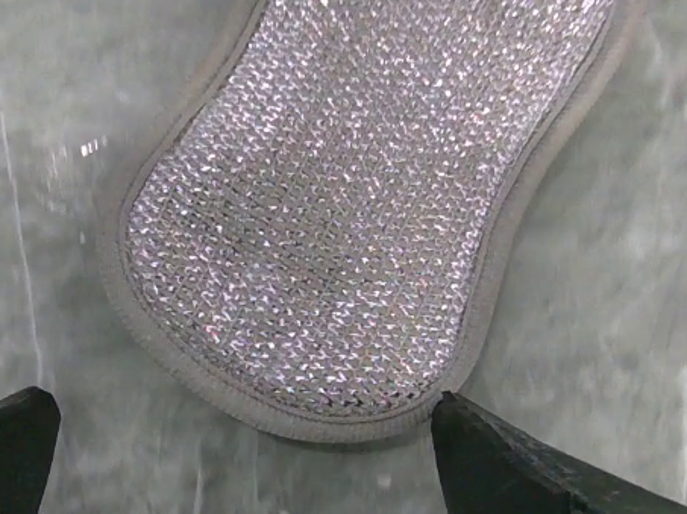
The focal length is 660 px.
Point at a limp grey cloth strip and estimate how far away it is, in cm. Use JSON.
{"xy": [316, 199], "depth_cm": 15.1}
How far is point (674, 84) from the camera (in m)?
0.171
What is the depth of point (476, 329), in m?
0.153
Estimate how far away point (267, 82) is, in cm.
15.5
